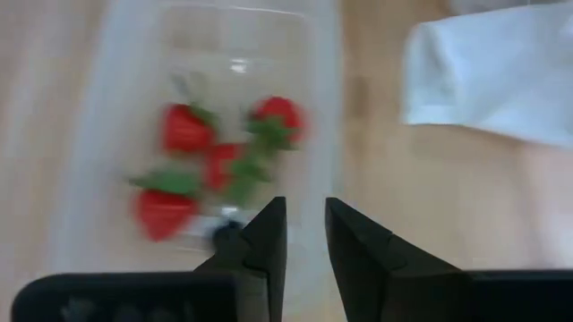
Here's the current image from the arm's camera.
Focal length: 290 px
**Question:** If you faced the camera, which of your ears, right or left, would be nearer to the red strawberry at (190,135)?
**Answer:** right

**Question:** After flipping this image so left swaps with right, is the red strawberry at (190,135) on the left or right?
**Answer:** right

